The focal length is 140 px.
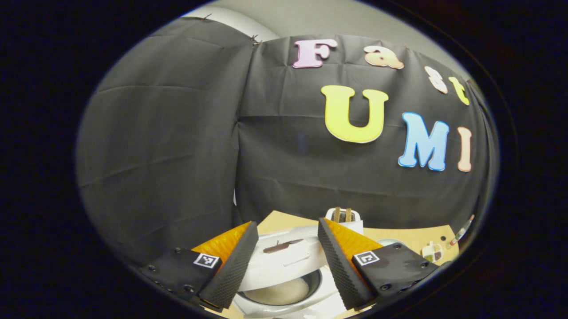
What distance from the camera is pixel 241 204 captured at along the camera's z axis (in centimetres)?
97.3

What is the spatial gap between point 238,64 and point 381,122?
97.5 cm

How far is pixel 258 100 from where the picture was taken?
2.744 feet

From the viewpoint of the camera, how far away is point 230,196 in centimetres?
88.1

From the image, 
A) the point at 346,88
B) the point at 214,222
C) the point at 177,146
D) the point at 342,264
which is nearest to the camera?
the point at 342,264

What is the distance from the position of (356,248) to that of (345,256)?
14 millimetres

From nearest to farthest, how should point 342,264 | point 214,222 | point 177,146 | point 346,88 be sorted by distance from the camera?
1. point 342,264
2. point 177,146
3. point 346,88
4. point 214,222

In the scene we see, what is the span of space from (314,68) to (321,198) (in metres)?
0.886

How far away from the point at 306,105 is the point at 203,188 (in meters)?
0.780

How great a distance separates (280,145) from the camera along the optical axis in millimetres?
794

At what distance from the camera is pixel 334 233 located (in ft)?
0.366

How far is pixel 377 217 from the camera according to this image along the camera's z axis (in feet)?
2.072

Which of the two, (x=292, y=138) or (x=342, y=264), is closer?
(x=342, y=264)

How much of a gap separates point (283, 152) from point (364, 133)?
45.1 cm

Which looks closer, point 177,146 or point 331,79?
point 177,146

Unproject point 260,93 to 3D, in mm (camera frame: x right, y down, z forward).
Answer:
(-165, -522, 830)

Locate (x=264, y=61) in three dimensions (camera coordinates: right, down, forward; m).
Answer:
(-0.156, -0.861, 0.798)

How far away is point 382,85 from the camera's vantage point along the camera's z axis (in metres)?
0.537

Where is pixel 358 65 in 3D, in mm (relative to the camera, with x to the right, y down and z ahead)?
(441, -657, 568)

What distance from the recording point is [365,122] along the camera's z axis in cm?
61.8

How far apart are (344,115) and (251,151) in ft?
1.955

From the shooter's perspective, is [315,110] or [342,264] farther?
[315,110]

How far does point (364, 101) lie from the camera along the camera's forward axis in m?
0.601
